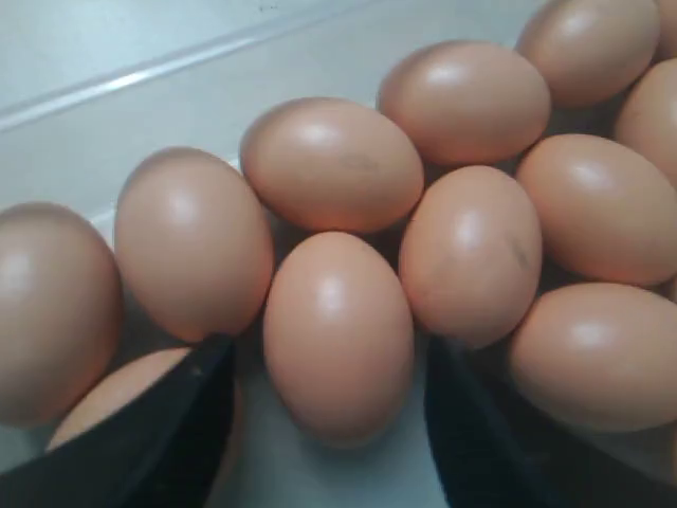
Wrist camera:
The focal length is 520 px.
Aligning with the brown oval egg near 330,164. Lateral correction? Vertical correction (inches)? About 0.0 in to the left and 1.5 in up.
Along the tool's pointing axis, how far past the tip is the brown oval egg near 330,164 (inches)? The brown oval egg near 330,164 is 1.9 in ahead.
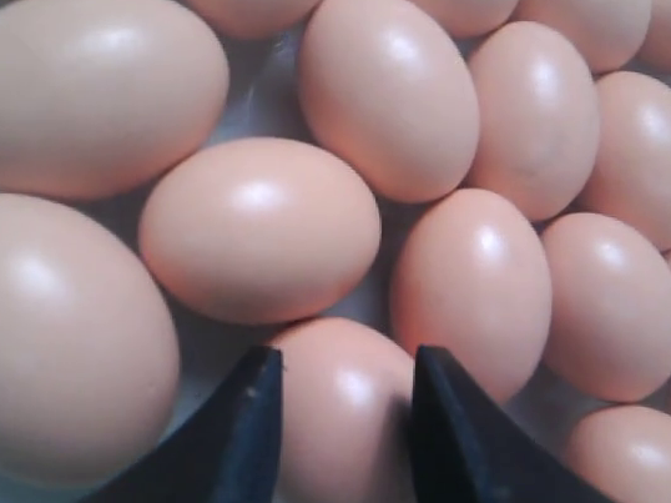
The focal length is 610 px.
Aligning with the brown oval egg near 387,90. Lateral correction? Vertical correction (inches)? About 0.3 in to the right and 2.0 in up.
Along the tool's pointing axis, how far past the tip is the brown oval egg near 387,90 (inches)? The brown oval egg near 387,90 is 1.7 in ahead.
